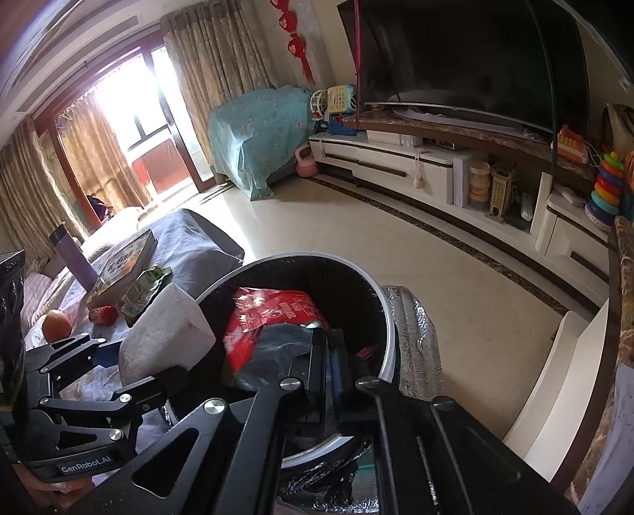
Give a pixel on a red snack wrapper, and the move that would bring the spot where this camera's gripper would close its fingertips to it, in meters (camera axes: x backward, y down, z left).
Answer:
(273,317), offset (-0.009, -0.010, 0.030)

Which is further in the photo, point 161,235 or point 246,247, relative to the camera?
point 246,247

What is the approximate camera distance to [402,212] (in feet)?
3.640

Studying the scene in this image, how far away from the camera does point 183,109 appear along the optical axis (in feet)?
5.535

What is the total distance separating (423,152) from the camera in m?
0.876

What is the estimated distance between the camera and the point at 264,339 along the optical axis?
0.420ft

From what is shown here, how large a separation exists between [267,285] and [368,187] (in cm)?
125.3

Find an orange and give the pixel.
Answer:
(56, 325)

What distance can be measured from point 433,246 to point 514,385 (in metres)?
0.607

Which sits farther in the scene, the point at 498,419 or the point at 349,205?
the point at 349,205

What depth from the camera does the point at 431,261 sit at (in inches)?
33.27

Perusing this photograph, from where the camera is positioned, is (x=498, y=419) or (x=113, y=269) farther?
(x=498, y=419)

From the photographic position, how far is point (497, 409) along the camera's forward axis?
42.6cm

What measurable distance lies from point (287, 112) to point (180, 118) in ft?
4.083

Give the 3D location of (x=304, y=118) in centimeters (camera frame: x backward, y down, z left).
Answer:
(-148.7, -108.4, 12.9)

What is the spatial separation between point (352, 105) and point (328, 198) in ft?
1.976

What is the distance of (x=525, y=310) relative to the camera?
57.9 cm

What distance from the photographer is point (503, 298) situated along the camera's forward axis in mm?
642

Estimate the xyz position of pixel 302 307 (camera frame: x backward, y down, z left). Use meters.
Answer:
(-0.146, 0.022, 0.012)
